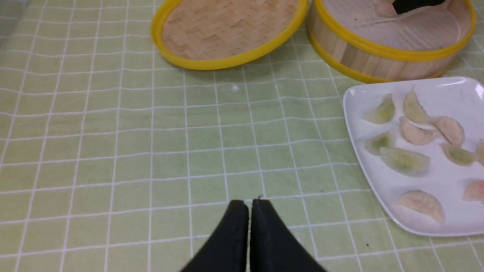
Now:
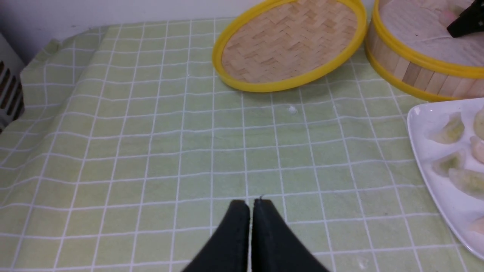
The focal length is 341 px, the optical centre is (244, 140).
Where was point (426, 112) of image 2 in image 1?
[360, 93]
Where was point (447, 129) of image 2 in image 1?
[379, 110]
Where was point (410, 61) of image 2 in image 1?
[348, 43]
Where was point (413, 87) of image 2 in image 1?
[350, 69]
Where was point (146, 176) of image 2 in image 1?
[79, 157]
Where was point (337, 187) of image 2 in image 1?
[277, 166]
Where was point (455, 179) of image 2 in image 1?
[385, 157]
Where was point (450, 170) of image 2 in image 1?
[381, 148]
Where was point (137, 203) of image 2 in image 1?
[69, 186]
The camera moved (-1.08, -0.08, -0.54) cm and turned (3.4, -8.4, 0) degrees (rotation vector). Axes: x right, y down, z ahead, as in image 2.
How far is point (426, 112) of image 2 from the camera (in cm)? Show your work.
Match in image 1: (360, 93)
Lens distortion: small
Corrected for the turn = (360, 93) rotated by (-3.4, 8.4, 0) degrees = (418, 111)
Shift in x = 418 - 426 = -8 px, too small to triangulate
Depth ≈ 48.9 cm
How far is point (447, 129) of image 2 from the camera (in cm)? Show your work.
Match in image 1: (379, 110)
Lens distortion: small
Corrected for the turn = (379, 110) rotated by (-3.4, 8.4, 0) degrees = (440, 129)
Shift in x = 440 - 447 = -7 px, too small to triangulate
Depth ≈ 46.4 cm
